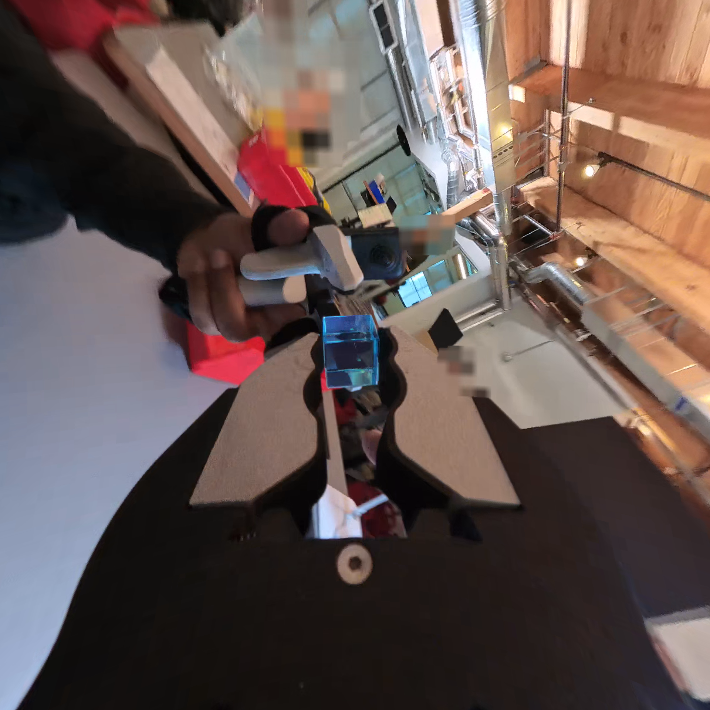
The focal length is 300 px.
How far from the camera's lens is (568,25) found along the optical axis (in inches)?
90.56

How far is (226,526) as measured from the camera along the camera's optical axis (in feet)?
0.192

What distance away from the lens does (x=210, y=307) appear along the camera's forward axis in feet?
0.657

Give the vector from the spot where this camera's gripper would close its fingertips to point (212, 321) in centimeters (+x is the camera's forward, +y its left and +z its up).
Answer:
(5.8, 9.6, 1.4)

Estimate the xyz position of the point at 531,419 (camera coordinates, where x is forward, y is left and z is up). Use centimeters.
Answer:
(435.2, -258.5, -93.7)

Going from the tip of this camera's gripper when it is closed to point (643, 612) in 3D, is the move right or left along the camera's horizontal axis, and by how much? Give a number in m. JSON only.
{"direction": "right", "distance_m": 0.387}

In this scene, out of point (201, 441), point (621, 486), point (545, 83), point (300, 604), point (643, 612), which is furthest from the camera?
point (545, 83)

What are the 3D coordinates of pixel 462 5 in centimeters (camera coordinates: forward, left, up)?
(268.5, -97.2, 315.2)

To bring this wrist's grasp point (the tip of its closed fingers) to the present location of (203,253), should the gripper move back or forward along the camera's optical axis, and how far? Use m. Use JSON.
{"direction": "forward", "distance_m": 0.061}

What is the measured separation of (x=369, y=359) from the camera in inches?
5.15

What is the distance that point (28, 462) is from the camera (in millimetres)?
222

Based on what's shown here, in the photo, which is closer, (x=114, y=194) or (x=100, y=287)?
(x=114, y=194)

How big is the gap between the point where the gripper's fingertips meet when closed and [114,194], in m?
0.220

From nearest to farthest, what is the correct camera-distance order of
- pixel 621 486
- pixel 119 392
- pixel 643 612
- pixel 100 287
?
pixel 119 392 → pixel 100 287 → pixel 643 612 → pixel 621 486

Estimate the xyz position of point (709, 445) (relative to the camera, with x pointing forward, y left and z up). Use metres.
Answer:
(3.269, -3.893, -0.992)

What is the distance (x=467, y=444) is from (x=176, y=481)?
6.9 cm

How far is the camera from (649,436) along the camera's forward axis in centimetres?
372.2

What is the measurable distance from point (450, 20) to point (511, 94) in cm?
181.5

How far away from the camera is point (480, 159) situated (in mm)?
3865

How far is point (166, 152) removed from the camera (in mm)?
596

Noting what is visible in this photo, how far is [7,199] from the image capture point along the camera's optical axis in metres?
0.259

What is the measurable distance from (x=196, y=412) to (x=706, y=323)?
12.139ft

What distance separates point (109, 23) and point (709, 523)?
21.561ft

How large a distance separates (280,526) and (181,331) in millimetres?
433

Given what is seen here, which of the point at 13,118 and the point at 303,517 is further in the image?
the point at 303,517

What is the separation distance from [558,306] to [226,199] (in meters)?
4.761

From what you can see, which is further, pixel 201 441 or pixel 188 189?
pixel 188 189
